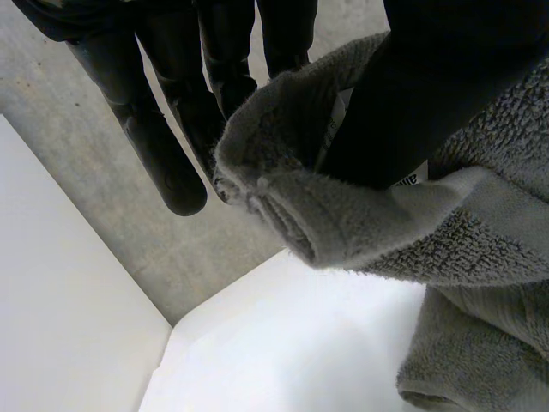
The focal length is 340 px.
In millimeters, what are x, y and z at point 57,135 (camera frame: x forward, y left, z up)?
(643, 420, 142)

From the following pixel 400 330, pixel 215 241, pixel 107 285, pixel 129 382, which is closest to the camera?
pixel 400 330

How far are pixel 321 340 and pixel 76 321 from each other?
349 mm

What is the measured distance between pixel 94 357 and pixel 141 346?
0.12 metres

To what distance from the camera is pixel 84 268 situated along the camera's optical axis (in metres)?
0.57

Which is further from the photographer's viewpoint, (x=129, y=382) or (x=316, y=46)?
(x=316, y=46)

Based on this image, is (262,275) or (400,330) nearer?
(400,330)

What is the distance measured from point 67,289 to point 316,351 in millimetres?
382

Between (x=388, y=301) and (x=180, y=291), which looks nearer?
(x=388, y=301)

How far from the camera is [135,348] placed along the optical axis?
0.56 meters

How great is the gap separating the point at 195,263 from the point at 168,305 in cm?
11.1

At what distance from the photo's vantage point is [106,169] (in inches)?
26.14

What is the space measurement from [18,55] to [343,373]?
75.2 cm

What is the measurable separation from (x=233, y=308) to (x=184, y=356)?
11.3cm

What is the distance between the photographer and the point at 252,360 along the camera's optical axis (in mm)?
417

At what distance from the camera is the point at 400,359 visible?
28.4 centimetres

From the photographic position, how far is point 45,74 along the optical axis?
2.043ft

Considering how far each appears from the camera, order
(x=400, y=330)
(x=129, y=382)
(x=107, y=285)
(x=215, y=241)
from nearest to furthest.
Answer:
(x=400, y=330) < (x=129, y=382) < (x=107, y=285) < (x=215, y=241)

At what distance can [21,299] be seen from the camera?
0.41m

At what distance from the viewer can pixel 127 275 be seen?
2.228ft

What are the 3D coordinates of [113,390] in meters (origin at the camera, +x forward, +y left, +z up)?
(0.454, 0.220, -0.248)

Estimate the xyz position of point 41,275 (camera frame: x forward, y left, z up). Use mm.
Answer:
(469, 328, -94)

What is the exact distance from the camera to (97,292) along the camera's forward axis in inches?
22.05
